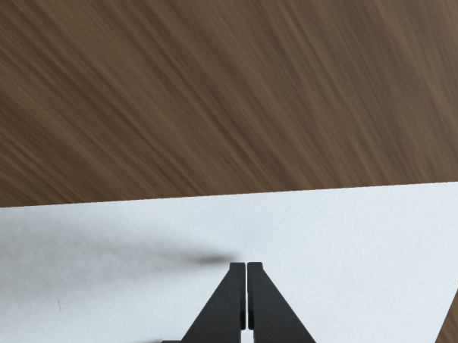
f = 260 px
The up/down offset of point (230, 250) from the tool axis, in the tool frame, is 0.7 centimeters up.
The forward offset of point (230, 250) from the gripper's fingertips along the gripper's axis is 0.8 centimeters.
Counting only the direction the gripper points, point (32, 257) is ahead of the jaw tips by 0.6 centimeters.
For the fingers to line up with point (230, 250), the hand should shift 0.9 centimeters left.
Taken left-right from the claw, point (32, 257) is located 12.2 centimeters left.
